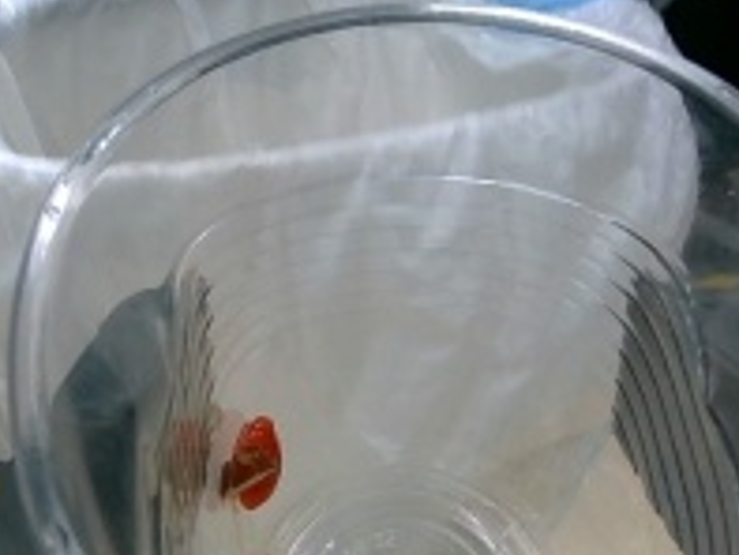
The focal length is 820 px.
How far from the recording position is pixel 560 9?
25.9cm

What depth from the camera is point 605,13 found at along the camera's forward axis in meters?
0.244

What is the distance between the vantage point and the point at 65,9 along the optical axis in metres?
0.290

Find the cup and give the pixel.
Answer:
(470, 399)

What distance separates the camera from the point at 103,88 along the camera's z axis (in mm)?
312
